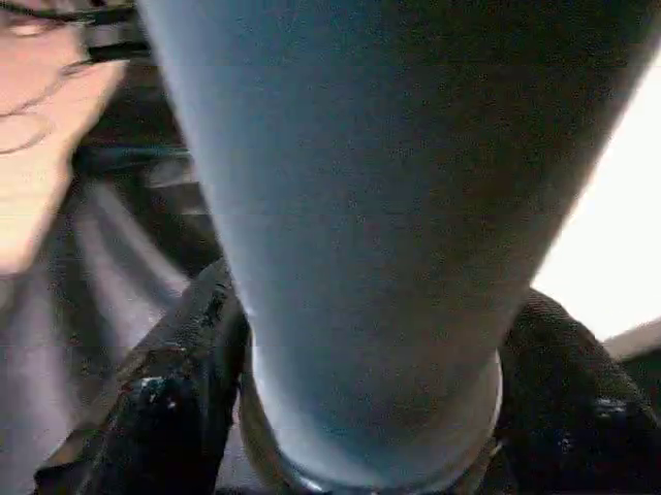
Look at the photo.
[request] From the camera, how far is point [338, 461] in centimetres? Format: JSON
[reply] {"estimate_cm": 7.7}
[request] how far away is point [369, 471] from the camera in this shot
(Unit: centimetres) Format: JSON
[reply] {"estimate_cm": 7.7}
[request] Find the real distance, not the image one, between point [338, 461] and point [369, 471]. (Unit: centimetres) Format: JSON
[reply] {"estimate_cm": 0.6}
